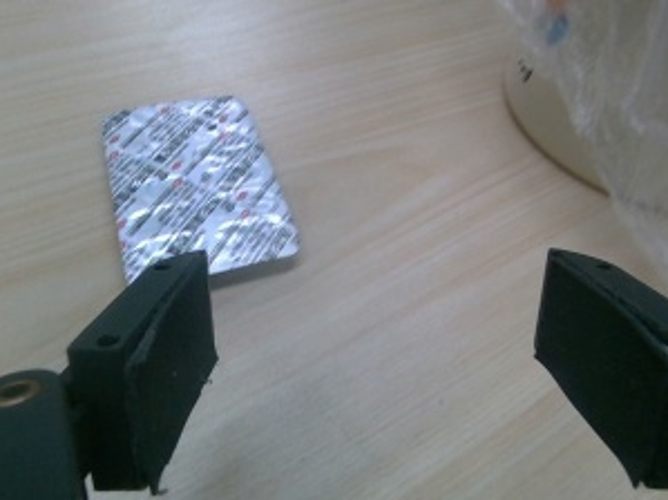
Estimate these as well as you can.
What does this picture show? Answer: It shows a gripper's two dark fingers over a light wooden surface, with a silver foil pack on the left and a beige object with clear plastic at the upper right.
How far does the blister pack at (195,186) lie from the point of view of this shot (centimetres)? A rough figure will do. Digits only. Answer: 18
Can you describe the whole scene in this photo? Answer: A silver foil blister pack with printed text lies face down on a light wood-grain surface. Two dark gripper fingers reach in from the lower left and lower right. At the upper right there is part of a rounded beige object with clear, crinkled plastic beside it.
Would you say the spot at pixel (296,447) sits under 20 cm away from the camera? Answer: yes
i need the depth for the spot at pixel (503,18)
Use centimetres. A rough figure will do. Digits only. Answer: 29
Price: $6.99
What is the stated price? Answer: The stated price is $6.99.
